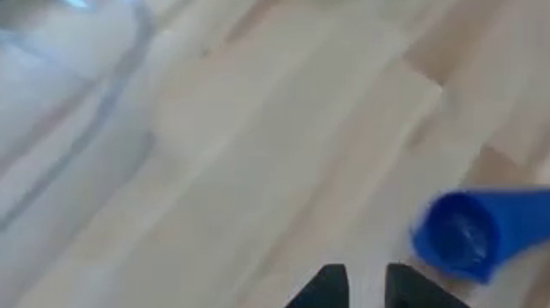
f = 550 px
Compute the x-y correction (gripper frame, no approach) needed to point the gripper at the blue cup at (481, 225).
Right: 8.9 centimetres; down: 7.9 centimetres.
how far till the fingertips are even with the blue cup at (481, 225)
22.0 centimetres.
